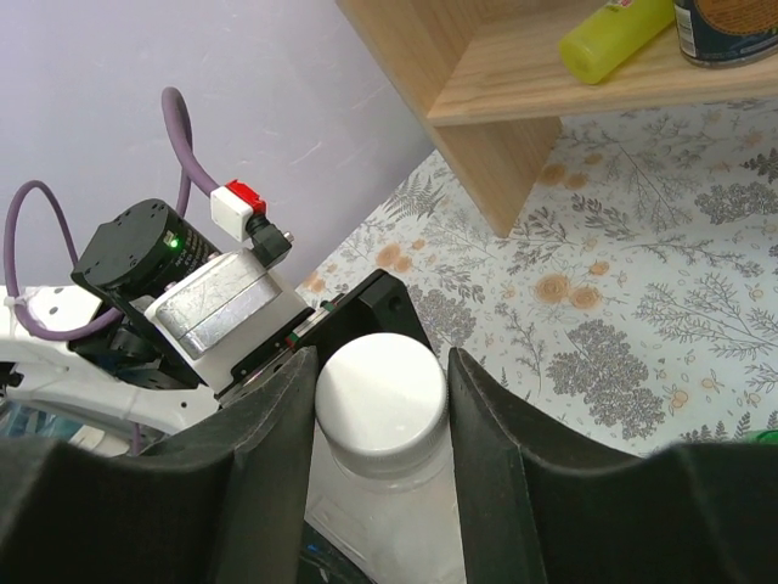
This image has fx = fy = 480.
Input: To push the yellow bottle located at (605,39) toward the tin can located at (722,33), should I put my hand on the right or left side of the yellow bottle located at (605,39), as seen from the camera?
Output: left
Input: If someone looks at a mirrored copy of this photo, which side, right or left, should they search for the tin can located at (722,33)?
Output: left
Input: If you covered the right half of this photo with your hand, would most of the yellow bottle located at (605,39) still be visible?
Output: no
